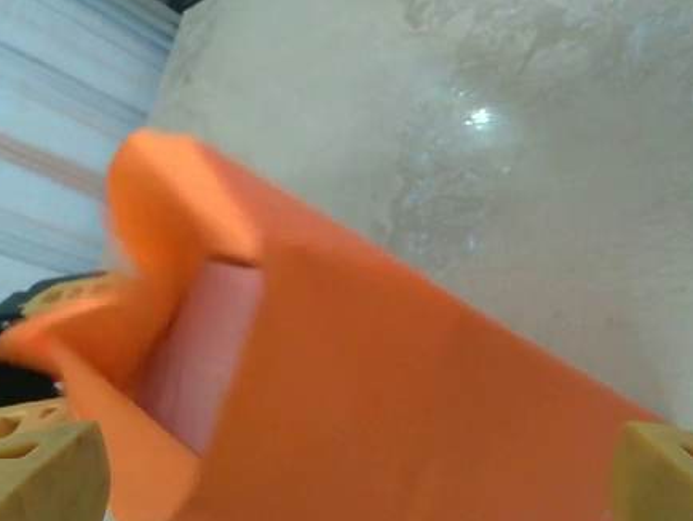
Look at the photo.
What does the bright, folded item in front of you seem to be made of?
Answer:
Paper or a similar thin sheet
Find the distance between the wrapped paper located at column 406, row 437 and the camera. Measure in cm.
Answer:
Relative to the camera, the wrapped paper located at column 406, row 437 sits at a depth of 15.0 cm.
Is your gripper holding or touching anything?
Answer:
The fingers at the edges of your view don't appear to be gripping anything, though an orange sheet lies very close to them.
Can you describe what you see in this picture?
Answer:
A large orange sheet with a folded, open end showing a pinkish surface inside lies in front of a shiny greyish surface, with striped fabric at the upper left and yellowish gripper fingers at the lower edges.
